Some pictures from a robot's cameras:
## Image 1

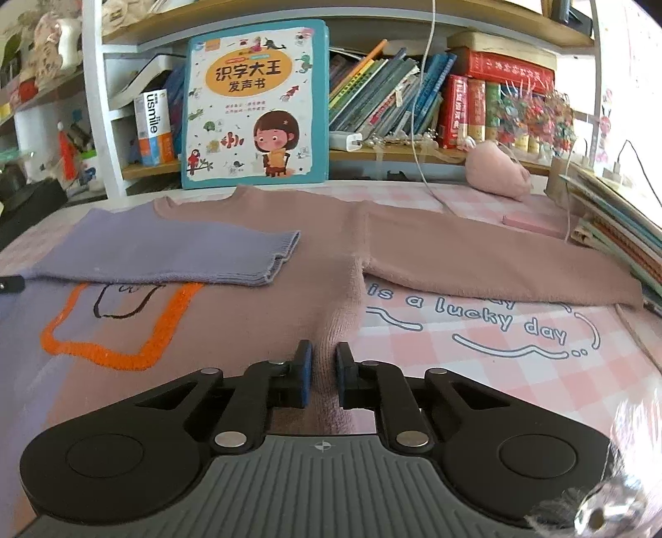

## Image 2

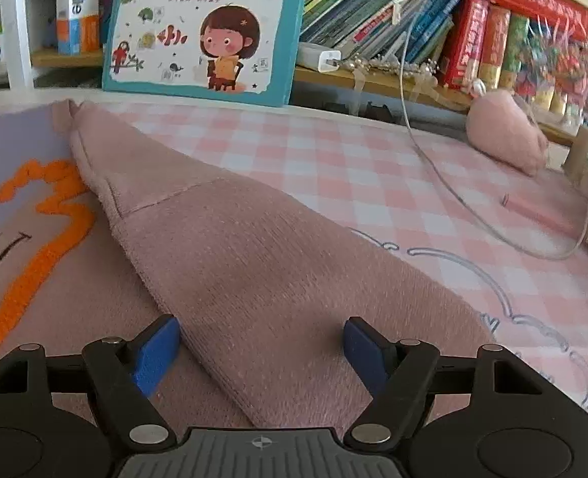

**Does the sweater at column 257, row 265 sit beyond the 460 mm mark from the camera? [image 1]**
nope

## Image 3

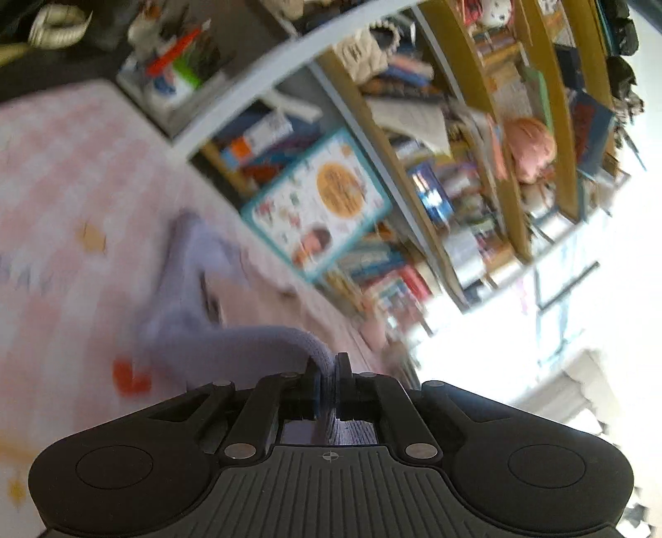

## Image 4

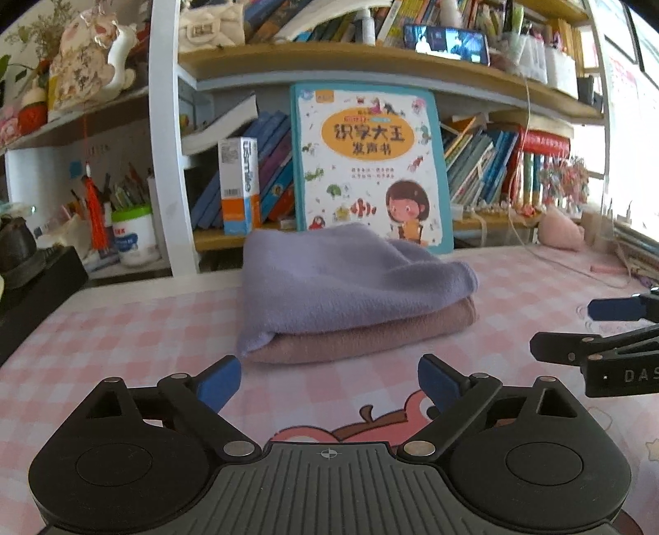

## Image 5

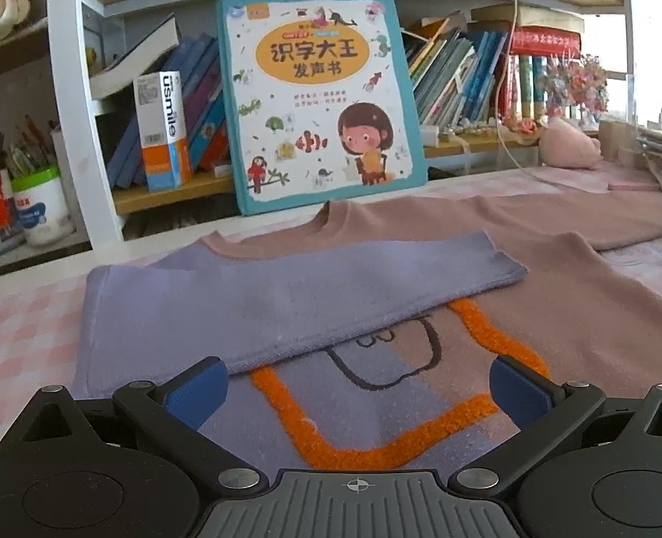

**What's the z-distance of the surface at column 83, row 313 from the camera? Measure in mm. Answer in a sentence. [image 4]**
That's 311 mm.

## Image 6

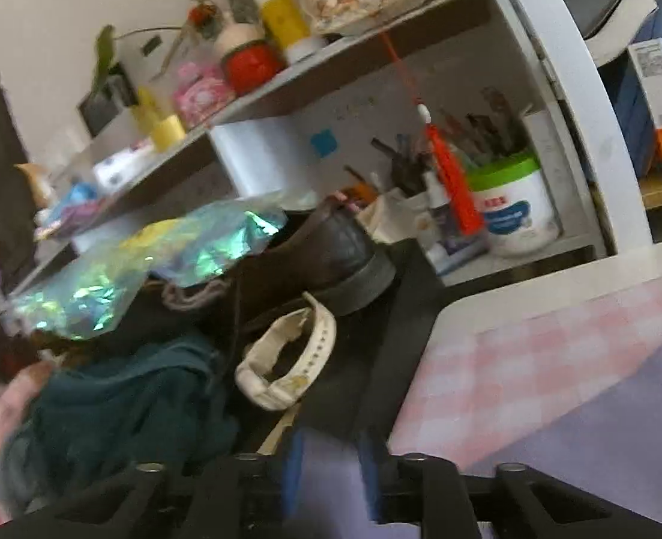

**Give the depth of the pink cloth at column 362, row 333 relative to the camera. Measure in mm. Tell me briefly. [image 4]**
224 mm.

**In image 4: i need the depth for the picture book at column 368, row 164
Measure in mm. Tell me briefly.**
Approximately 429 mm.

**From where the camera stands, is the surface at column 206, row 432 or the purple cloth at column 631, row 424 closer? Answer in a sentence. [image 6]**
That would be the purple cloth at column 631, row 424.

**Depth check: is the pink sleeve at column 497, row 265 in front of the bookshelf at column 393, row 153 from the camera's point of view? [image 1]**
yep

